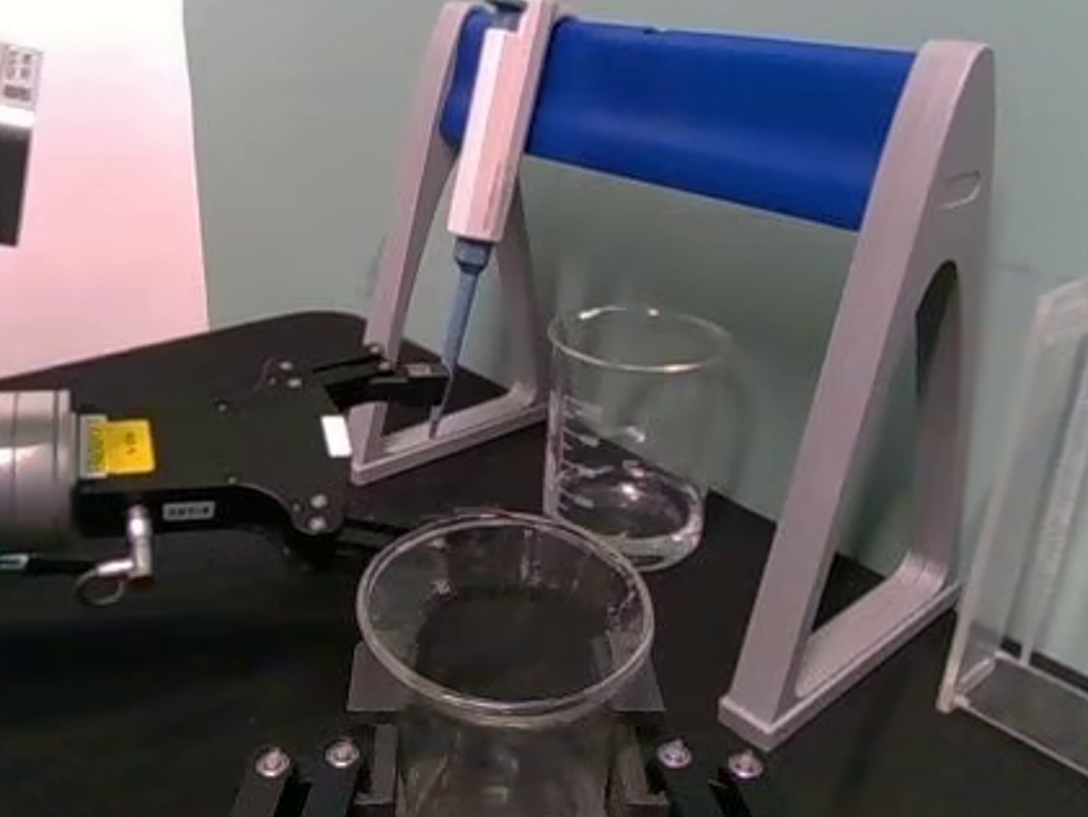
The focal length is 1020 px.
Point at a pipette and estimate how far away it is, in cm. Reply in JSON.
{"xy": [520, 32], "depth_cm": 48.7}
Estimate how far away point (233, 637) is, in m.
0.469
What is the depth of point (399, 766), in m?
0.149
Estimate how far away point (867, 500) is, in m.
0.532
